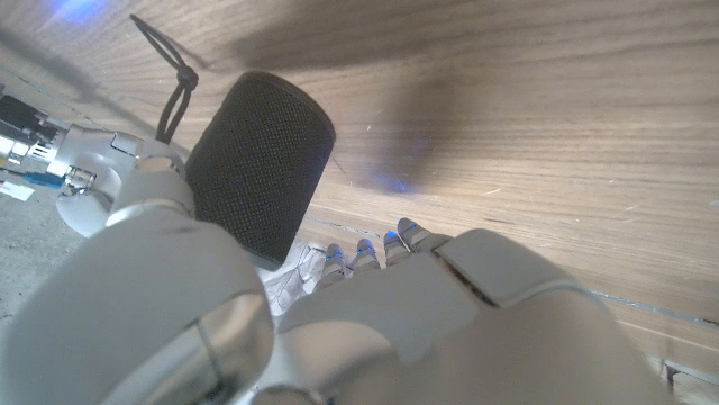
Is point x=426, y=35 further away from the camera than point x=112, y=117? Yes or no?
No.
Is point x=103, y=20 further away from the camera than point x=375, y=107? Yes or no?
Yes.
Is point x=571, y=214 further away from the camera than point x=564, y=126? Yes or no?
Yes.
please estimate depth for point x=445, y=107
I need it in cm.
13.2cm.
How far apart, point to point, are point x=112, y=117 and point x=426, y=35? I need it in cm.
49.3cm.
